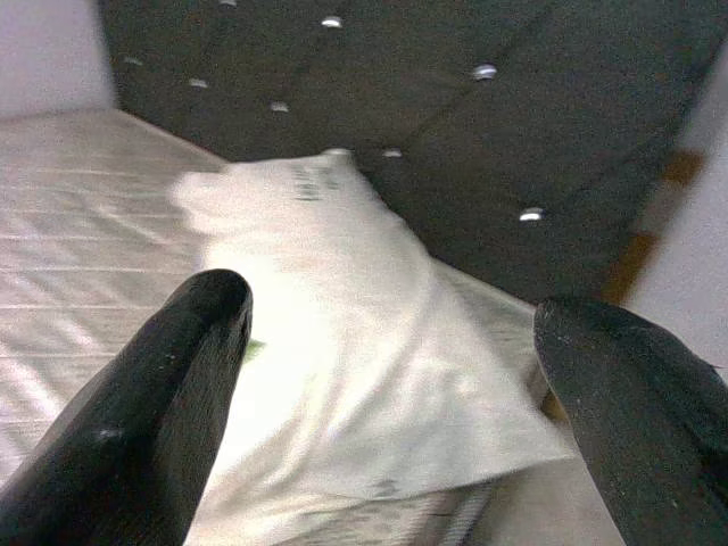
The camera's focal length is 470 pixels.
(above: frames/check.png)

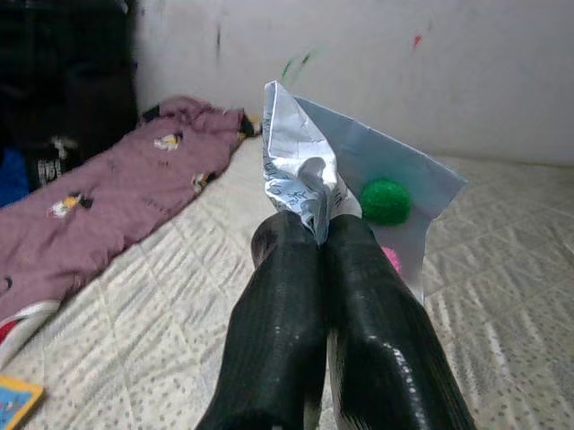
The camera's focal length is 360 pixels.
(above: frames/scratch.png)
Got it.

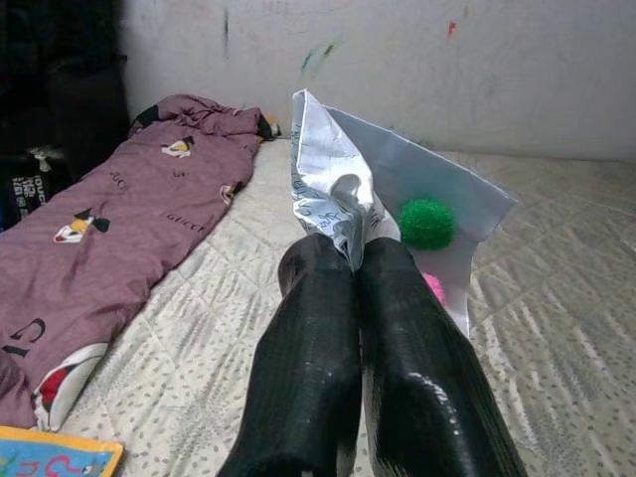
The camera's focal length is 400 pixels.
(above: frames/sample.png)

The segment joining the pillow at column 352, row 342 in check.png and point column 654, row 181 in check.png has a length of 46.6cm.
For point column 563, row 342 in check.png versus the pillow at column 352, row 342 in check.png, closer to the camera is point column 563, row 342 in check.png.
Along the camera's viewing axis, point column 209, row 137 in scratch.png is 129.1cm out.
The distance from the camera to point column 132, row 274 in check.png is 70.0cm.
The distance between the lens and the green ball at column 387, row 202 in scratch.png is 13.4cm.
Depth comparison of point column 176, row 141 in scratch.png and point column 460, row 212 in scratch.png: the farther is point column 176, row 141 in scratch.png.
